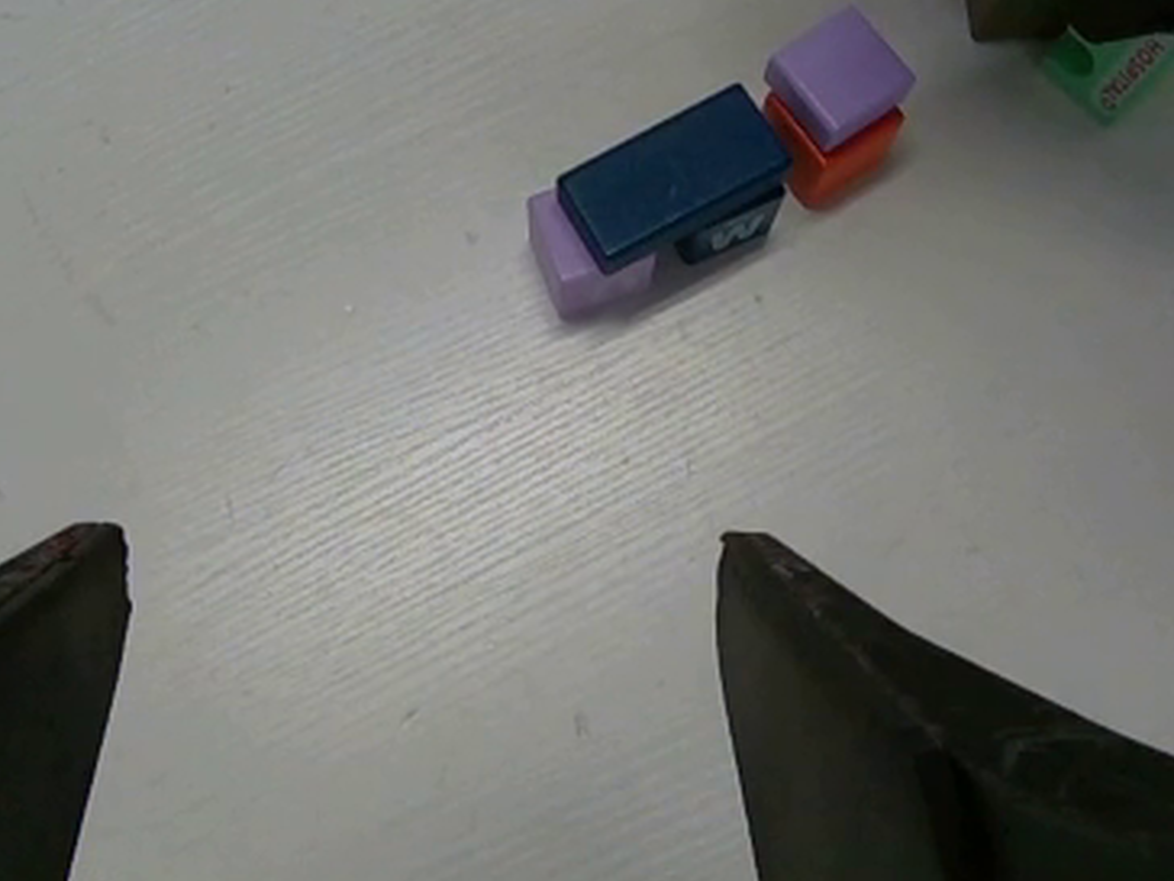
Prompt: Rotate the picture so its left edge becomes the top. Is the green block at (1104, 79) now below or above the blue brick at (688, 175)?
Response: Below

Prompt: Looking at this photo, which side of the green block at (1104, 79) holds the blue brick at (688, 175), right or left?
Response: Left

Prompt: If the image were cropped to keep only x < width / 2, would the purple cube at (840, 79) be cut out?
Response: Yes

